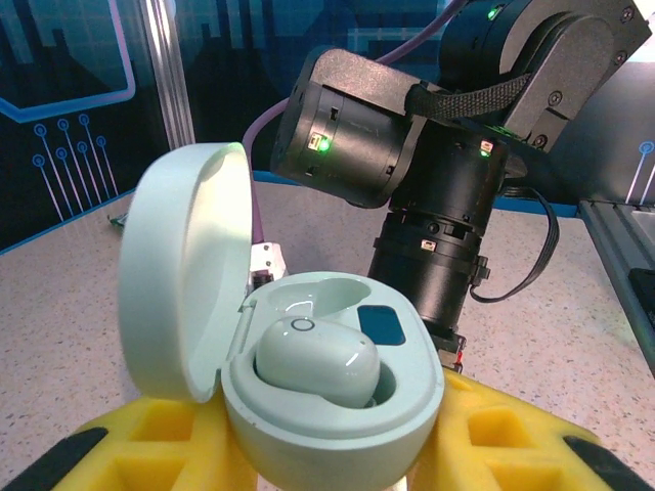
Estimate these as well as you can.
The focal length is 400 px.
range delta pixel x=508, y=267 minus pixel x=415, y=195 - 9.5 in
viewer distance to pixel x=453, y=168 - 8.0 in
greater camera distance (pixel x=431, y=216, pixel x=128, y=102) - pixel x=128, y=102
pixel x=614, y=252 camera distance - 18.6 in
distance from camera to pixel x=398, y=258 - 8.3 in
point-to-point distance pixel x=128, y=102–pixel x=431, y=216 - 26.6 in
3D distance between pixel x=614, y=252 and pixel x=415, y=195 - 15.7 in
